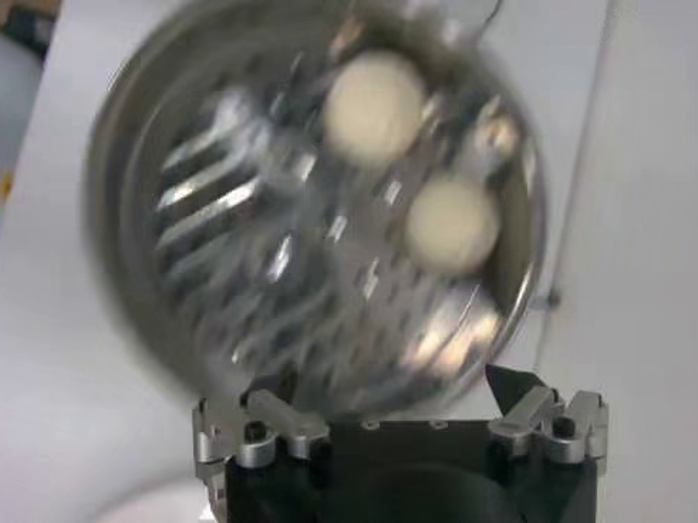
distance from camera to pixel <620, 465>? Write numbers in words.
fifty-three centimetres
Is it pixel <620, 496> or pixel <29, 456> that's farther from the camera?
pixel <620, 496>
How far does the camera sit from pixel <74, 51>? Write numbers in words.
forty-six centimetres
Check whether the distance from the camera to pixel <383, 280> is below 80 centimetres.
yes
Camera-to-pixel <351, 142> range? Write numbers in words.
thirty-five centimetres
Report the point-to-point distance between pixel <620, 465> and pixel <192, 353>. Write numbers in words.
fifty-one centimetres
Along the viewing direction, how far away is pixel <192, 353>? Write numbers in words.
thirty-three centimetres
